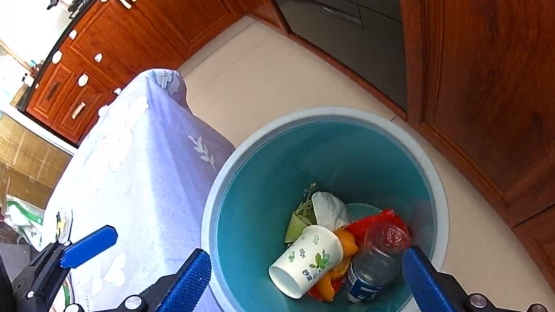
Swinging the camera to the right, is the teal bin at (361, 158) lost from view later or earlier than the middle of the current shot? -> later
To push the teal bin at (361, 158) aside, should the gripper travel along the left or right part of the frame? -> right
